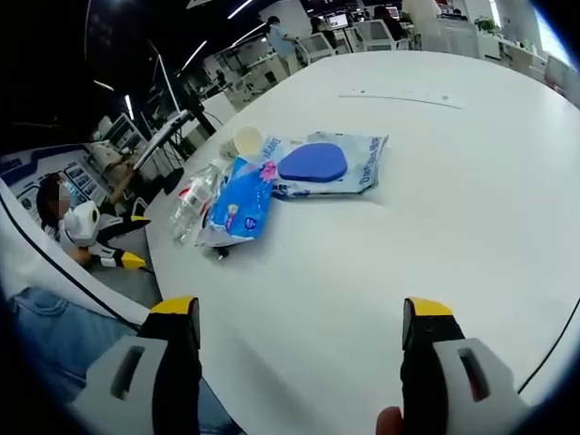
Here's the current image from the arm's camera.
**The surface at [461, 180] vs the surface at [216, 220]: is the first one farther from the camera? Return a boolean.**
False

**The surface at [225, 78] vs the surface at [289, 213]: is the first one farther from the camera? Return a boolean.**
True

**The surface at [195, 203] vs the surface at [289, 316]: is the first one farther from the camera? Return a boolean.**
True

